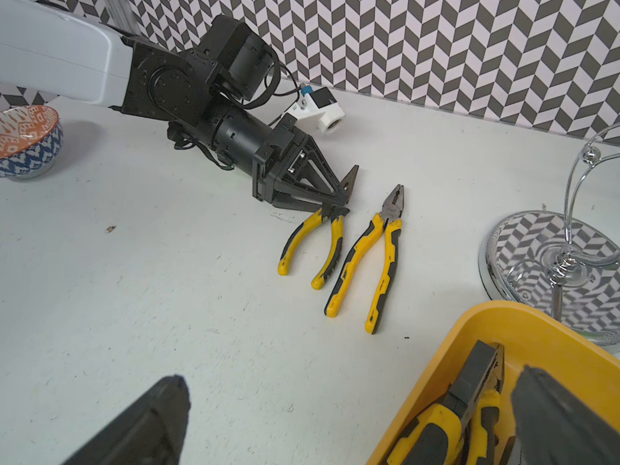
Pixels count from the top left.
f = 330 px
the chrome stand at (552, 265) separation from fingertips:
0.316 m
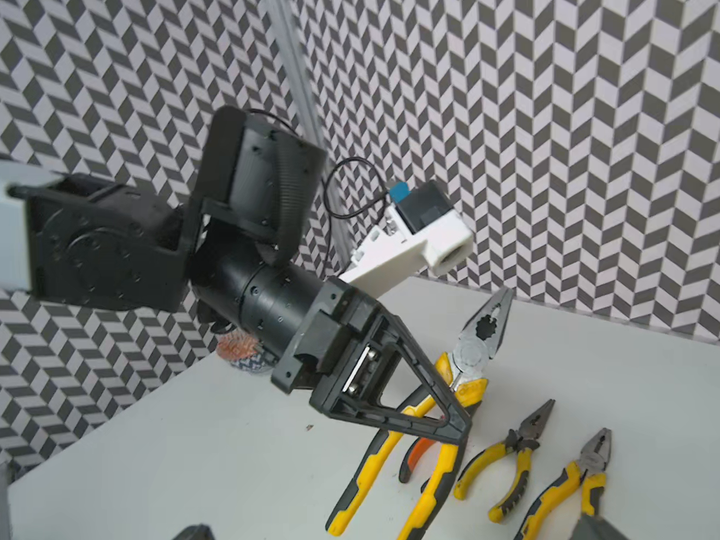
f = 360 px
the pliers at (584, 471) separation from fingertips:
0.325 m
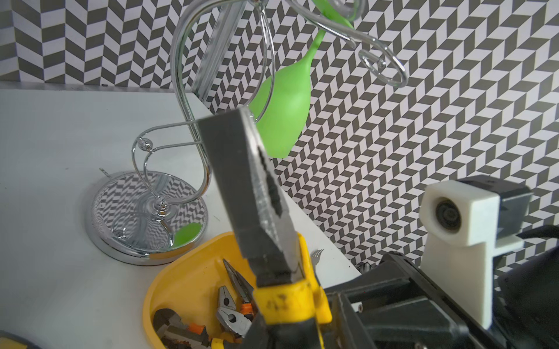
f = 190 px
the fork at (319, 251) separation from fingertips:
0.416 m
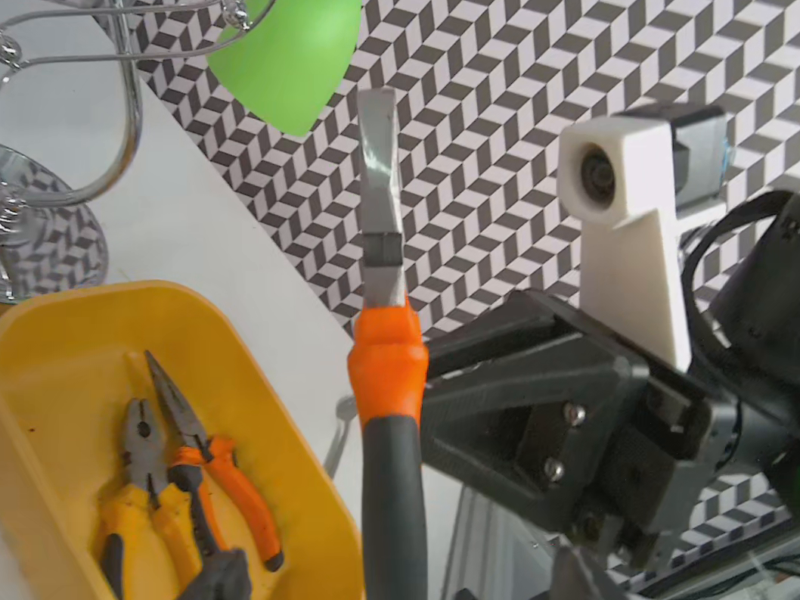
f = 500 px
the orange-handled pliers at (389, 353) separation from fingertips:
0.049 m
